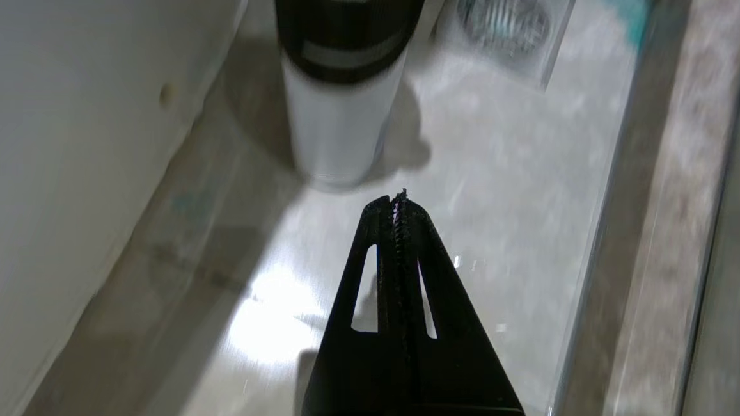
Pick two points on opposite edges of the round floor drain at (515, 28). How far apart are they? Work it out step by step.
Actual span ≈ 7.8 cm
Edge pixels: (464, 28), (549, 28)
Span in the image = 549 - 464 = 85 px
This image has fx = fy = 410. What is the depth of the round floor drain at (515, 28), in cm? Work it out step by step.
Distance = focal length × actual span / span in the image = 410 × 7.8 / 85 = 37.6 cm
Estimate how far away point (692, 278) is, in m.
0.265
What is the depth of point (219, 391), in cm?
27.2
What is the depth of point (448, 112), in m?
0.334
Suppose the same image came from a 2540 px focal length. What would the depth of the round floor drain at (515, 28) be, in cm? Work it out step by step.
Distance = focal length × actual span / span in the image = 2540 × 7.8 / 85 = 233.1 cm
